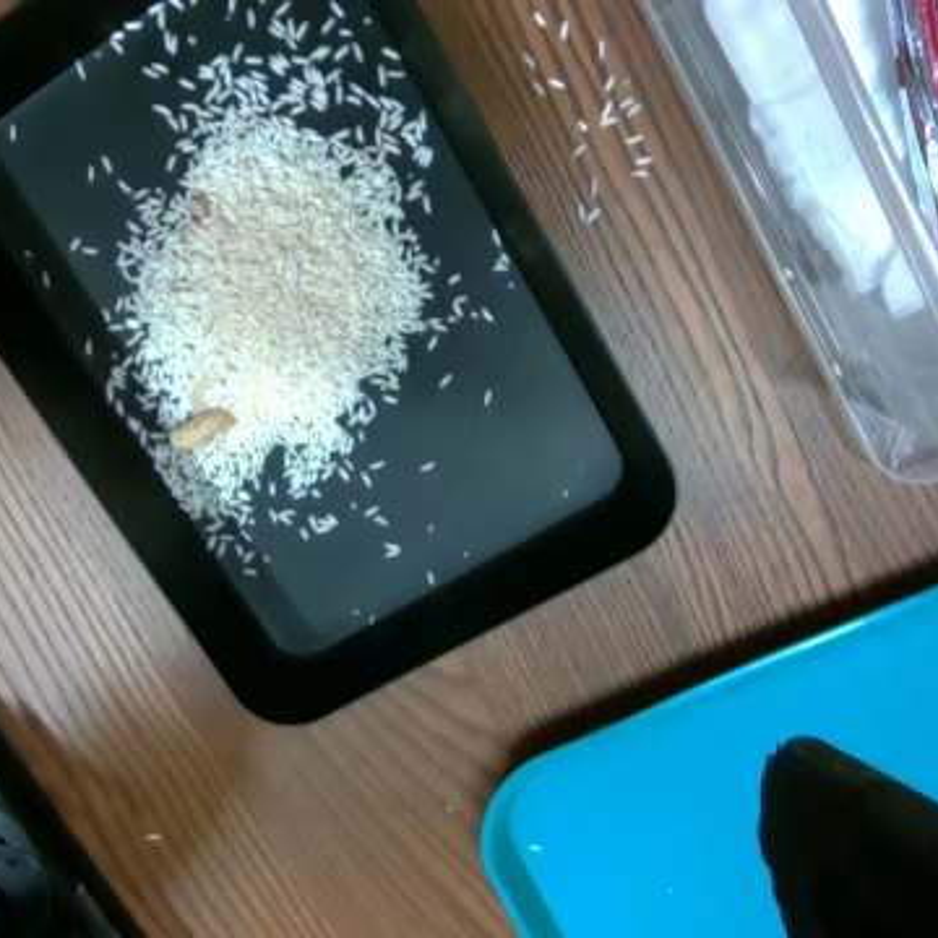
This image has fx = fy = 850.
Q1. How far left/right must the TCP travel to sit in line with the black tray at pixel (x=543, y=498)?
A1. right: 73 millimeters

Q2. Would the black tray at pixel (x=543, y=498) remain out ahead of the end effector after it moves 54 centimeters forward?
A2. no

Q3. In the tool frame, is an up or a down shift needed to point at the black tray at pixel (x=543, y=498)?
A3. down

